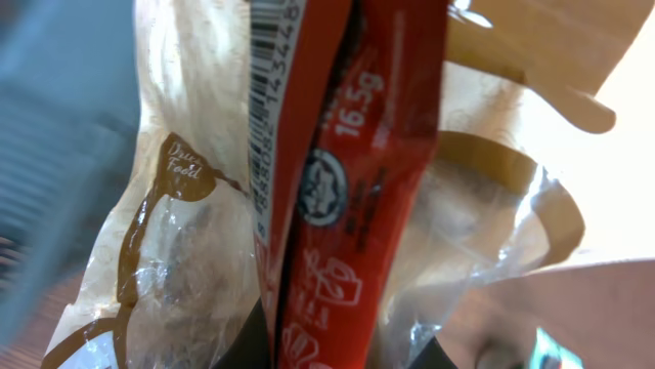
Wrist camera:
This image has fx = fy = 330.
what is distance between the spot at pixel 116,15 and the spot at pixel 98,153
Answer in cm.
18.5 centimetres or so.

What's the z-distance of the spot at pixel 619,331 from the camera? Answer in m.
Somewhere near 0.599 metres.

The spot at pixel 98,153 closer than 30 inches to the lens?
Yes

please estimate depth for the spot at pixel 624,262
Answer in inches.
24.6 inches.

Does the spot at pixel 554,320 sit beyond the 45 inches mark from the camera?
No

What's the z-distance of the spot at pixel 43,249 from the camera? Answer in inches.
Around 15.1 inches.

